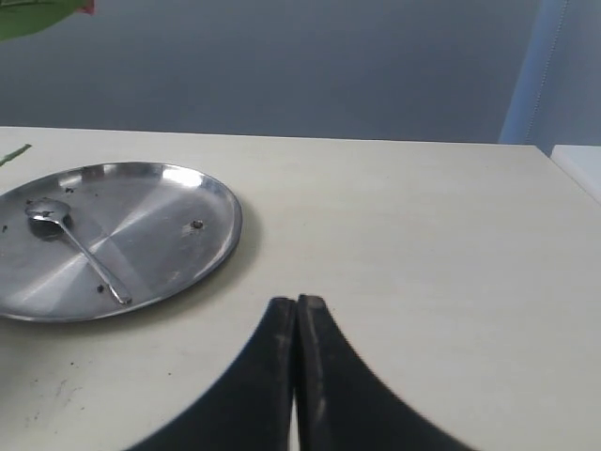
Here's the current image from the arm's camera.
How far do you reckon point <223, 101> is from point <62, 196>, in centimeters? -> It's about 42.2 centimeters.
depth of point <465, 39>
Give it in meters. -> I'd estimate 0.775 meters.
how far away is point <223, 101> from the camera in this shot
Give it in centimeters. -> The depth is 86.7 centimeters.
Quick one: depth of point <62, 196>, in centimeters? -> Close to 50.6 centimeters.
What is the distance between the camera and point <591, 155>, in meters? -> 0.635 meters or so.
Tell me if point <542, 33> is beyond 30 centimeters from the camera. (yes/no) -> Yes.
